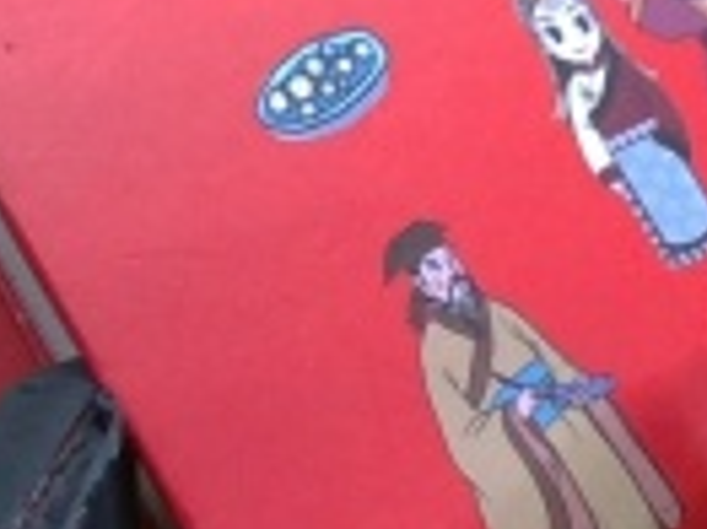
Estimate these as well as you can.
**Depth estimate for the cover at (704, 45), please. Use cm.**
Roughly 11.3 cm.

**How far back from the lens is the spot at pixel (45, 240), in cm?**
Roughly 8.4 cm.

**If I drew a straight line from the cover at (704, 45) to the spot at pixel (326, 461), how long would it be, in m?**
Around 0.057 m.

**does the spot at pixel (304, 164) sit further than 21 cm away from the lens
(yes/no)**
no

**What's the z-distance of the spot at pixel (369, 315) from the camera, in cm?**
That's 8.9 cm.

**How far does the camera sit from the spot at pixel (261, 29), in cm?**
Roughly 9.6 cm.

